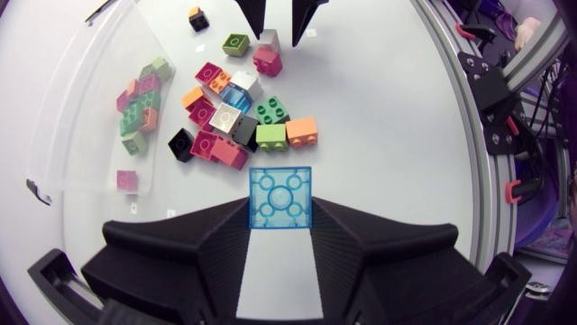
Q1. Length of the straight line joining the orange brick near (301,127) and the lime green brick near (271,134) (inches)?
A1. 1.3 inches

Q2. Does a 2.6 inches opening suffice to grasp the orange brick near (301,127) across its width?
A2. yes

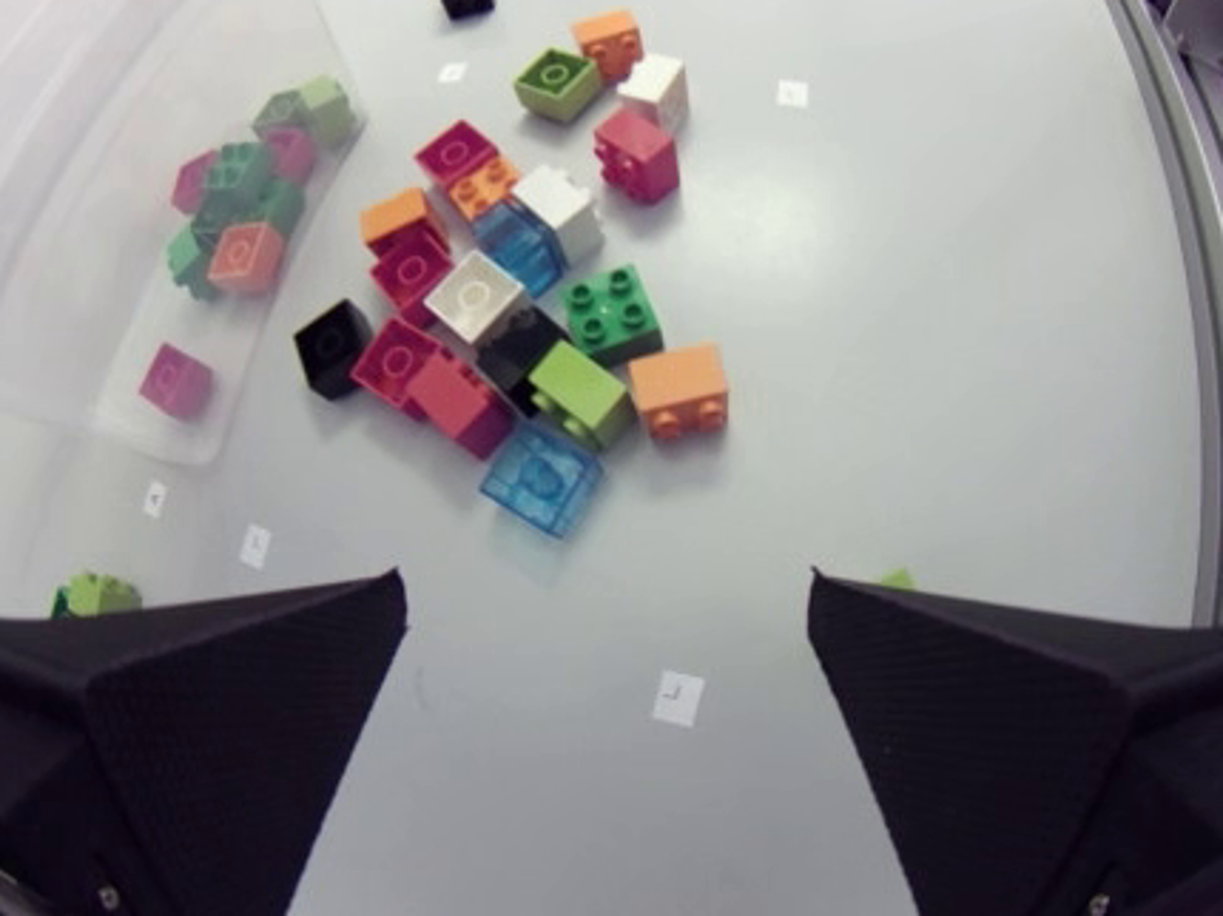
Q3. Length of the straight line joining the lime green brick near (578,391) and the orange brick near (678,376) (inches)?
A3. 1.4 inches

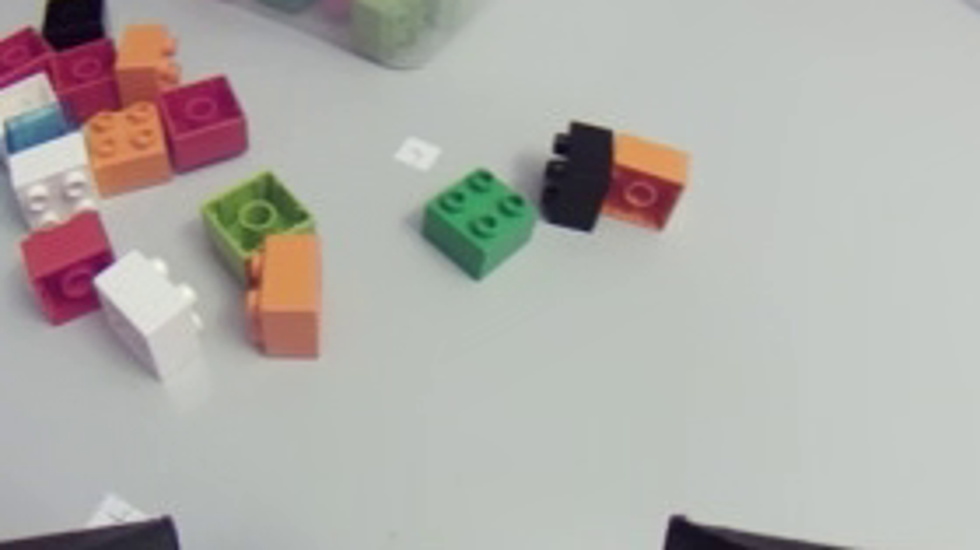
Q4. Length of the straight line joining the orange brick near (288,264) and the green brick near (474,215) (inches)?
A4. 3.0 inches

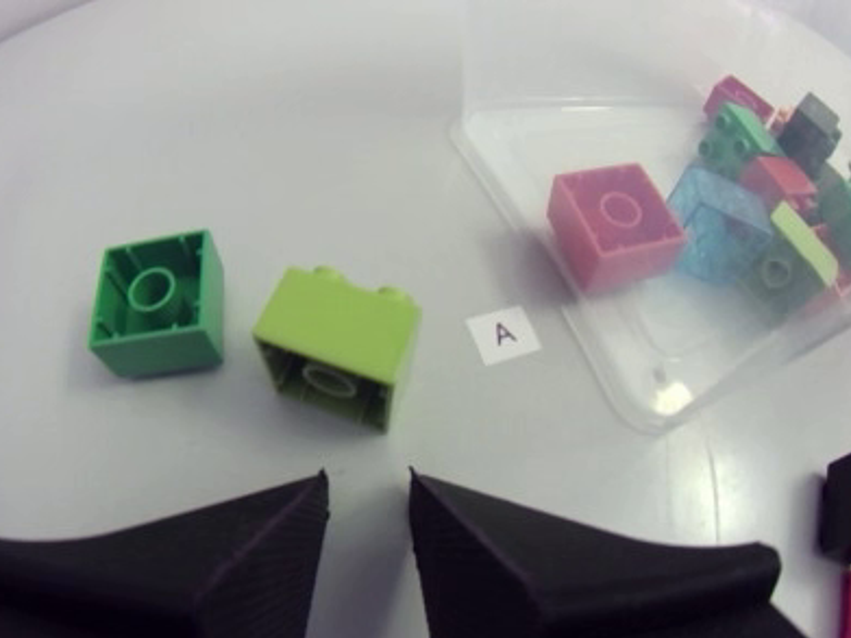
Q5. Length of the straight line joining the small white label near (506,338) and the lime-green brick near (336,327) (inches)?
A5. 2.2 inches

